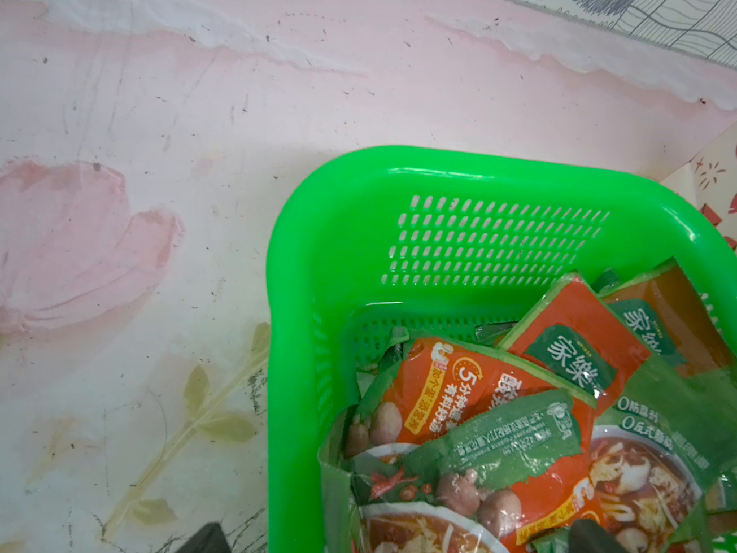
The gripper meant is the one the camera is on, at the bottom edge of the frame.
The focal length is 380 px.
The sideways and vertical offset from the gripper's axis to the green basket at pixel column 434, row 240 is 0.021 m right and 0.030 m up.
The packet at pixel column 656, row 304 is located 0.214 m from the end effector's fingertips.
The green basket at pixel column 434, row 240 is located 0.163 m from the end effector's fingertips.
